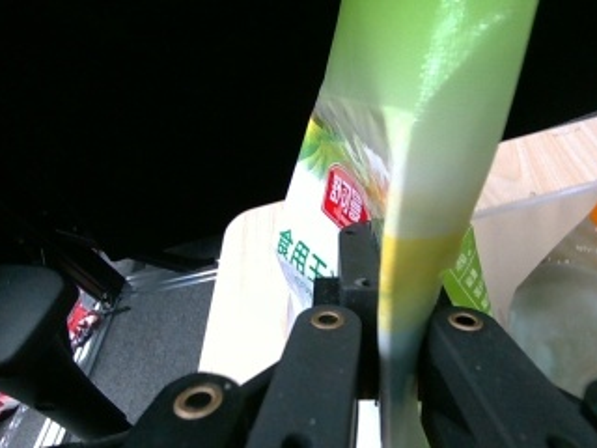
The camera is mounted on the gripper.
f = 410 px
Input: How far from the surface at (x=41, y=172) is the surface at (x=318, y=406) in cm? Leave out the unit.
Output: 112.8
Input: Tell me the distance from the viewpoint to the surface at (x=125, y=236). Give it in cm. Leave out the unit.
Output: 113.9
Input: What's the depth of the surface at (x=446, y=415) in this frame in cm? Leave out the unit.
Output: 6.5
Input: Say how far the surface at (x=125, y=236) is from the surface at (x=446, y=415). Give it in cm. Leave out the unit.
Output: 118.1
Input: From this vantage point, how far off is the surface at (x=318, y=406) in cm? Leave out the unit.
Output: 5.4
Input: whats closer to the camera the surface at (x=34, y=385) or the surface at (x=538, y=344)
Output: surface at (x=538, y=344)
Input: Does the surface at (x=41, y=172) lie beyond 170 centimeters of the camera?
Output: No
